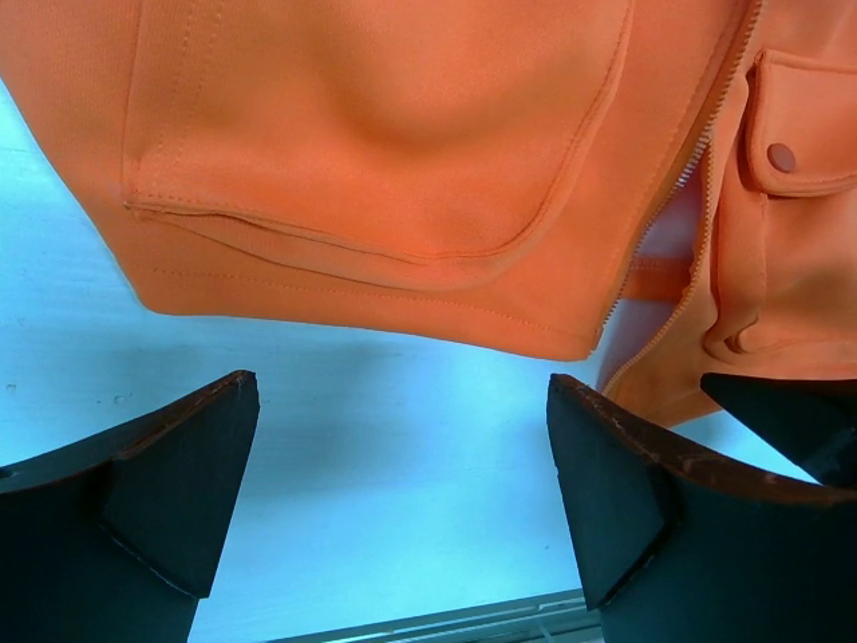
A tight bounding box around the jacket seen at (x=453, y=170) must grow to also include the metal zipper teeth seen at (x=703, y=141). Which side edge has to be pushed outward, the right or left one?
Right

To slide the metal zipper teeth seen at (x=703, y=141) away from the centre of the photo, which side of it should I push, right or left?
Left

